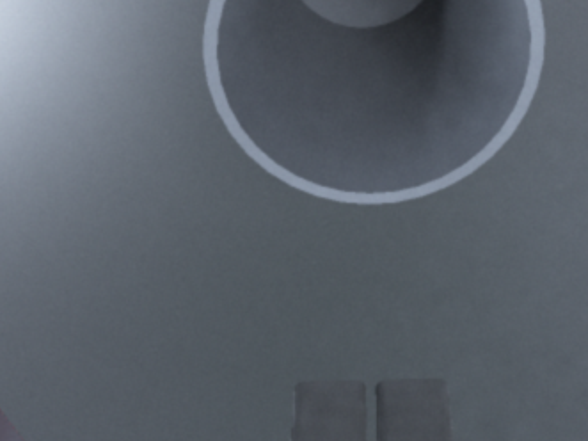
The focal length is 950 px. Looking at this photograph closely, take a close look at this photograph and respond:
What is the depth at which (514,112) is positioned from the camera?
0.720ft

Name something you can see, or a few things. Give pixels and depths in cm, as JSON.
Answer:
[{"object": "cup", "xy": [373, 34], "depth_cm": 29.0}]

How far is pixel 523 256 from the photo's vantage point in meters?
0.34

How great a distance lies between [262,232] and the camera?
0.34 m

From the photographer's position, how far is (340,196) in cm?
23.3

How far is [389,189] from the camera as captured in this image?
0.23m

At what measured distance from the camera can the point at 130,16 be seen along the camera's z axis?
11.79 inches

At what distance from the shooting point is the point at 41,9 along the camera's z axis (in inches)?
11.79
